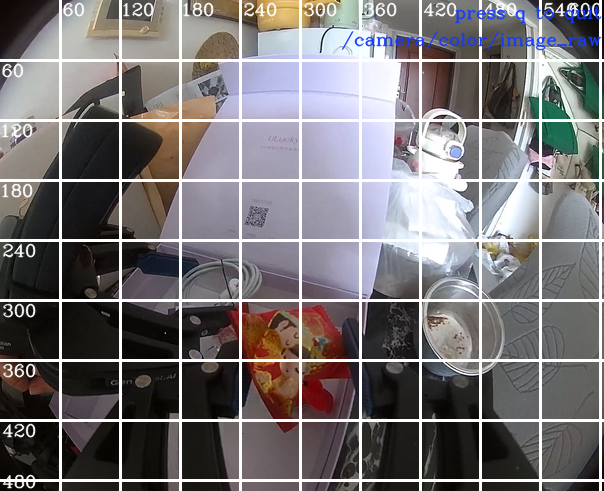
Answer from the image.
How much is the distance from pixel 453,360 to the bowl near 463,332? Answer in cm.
3.6 cm

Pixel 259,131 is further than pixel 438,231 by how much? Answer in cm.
4.6 cm

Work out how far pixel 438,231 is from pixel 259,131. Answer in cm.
21.8 cm

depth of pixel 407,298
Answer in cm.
24.9 cm

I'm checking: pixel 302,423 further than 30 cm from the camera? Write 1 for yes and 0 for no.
0

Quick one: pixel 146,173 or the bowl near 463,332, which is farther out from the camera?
pixel 146,173

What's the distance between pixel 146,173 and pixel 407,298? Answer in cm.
36.7 cm

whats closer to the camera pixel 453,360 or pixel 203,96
pixel 453,360

